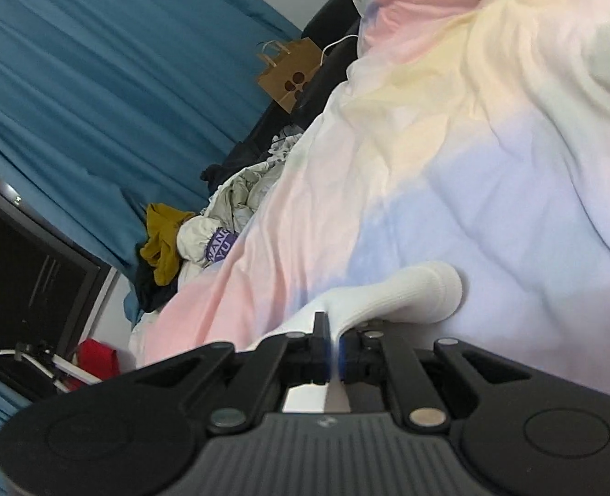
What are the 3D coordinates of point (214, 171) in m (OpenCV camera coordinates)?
(-0.310, -0.260, 1.125)

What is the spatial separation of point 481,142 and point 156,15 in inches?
64.78

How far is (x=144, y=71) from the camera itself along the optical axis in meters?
1.26

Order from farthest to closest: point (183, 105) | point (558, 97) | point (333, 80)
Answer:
point (183, 105)
point (333, 80)
point (558, 97)

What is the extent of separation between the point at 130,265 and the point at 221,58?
0.99 m

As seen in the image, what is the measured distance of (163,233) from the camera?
1.02 metres

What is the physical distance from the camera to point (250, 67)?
1.43 metres

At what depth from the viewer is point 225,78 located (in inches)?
54.92

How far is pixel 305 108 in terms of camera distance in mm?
778

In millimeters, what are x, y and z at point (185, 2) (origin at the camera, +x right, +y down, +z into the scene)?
(-594, -1155, 1257)

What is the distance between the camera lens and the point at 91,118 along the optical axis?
1208 mm

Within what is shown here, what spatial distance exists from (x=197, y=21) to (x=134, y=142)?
638mm

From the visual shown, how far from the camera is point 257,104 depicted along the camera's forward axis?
1467 mm

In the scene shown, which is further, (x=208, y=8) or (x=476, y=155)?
(x=208, y=8)

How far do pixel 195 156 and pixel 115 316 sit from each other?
2.731 feet

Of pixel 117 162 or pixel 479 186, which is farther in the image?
pixel 117 162

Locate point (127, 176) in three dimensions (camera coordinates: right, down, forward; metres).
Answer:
(-0.765, -0.299, 1.311)

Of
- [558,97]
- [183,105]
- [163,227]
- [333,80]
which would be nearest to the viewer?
[558,97]

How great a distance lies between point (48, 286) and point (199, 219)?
1.18 m

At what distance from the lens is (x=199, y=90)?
1.36m

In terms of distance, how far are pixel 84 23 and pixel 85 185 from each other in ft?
2.62

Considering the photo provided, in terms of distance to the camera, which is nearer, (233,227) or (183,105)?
(233,227)

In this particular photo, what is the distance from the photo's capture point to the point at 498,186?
0.610ft
